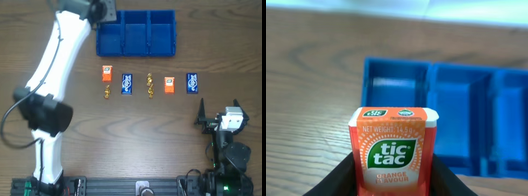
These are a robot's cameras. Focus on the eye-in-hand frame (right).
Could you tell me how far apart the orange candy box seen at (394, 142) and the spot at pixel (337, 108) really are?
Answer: 27.2 centimeters
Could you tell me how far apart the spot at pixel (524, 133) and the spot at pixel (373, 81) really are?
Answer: 28.7 centimeters
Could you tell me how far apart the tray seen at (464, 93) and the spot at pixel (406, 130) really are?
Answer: 30.1 centimeters
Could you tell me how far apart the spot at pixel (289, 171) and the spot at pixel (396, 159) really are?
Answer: 30.7 centimeters
